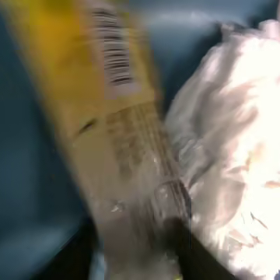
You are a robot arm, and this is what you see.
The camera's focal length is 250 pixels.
The yellow-green plastic snack wrapper at (x=114, y=117) has a depth from the camera of 7.9 cm.
The actual distance between the yellow-green plastic snack wrapper at (x=114, y=117) and the crumpled white tissue at (x=254, y=140) is close to 6.2 cm.
The range from the camera to the crumpled white tissue at (x=254, y=140) is 10.7 cm.
distance from the spot at (x=82, y=42) to the spot at (x=270, y=88) is roughly 8.0 cm
The estimated depth of the spot at (x=113, y=155) from the camera is 7.8 cm.
As far as I can tell, the spot at (x=102, y=102) is 7.9 cm from the camera.
The range from the camera to the spot at (x=270, y=88) is 10.9 cm.
